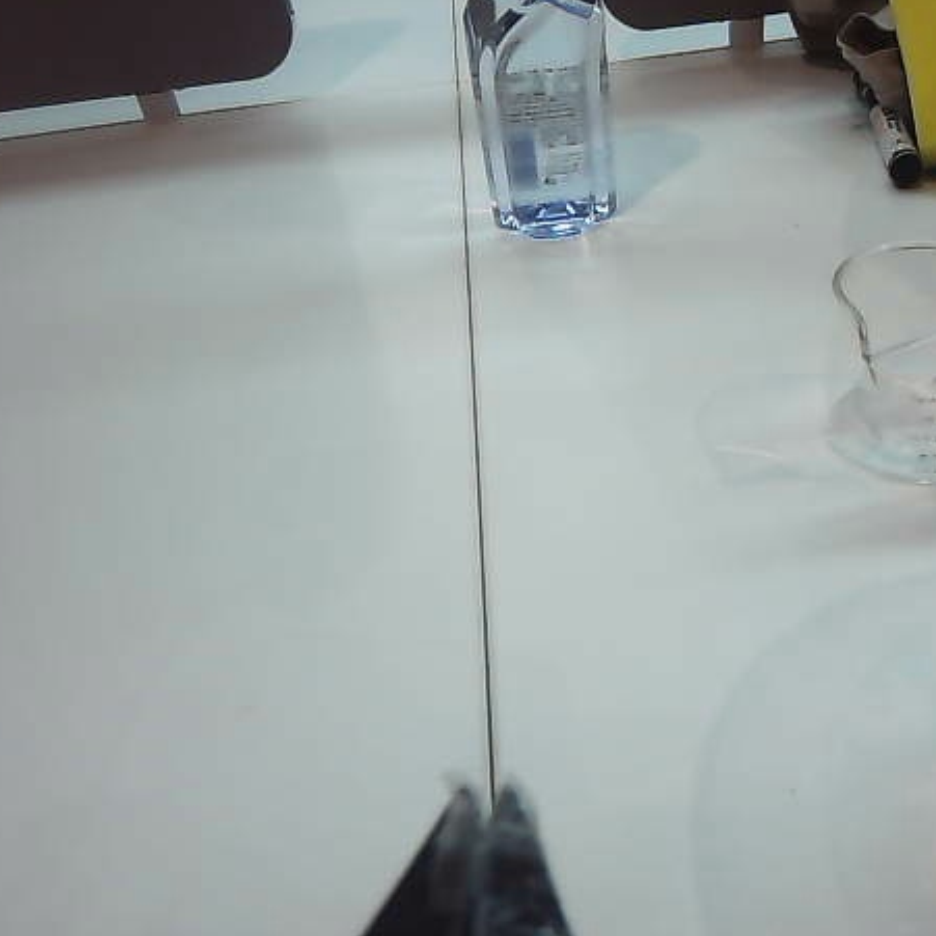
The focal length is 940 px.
In a straight line, how far is the marker at <895, 148> from the fingertips, in inches?
about 17.4in
The bottle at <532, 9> relative to the end effector axis, up/down, as seen from the wrist camera, in inches?
1.1in up
Estimate how much forward motion is left before the fingertips draw even with the bottle. Measure in inches.
about 14.4in
